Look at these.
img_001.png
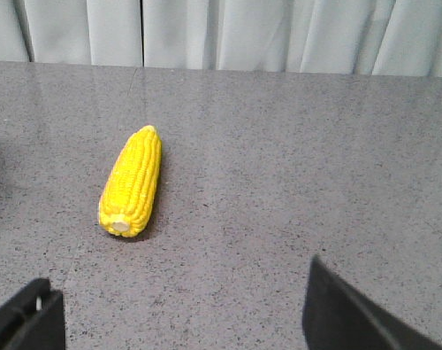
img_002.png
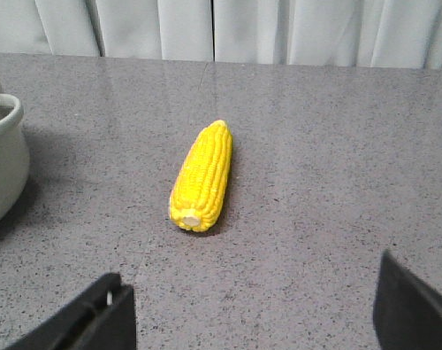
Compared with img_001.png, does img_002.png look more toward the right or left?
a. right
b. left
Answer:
b.
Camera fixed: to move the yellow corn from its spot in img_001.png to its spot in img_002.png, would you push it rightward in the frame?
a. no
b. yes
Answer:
b.
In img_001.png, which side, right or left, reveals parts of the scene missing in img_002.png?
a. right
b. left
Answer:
a.
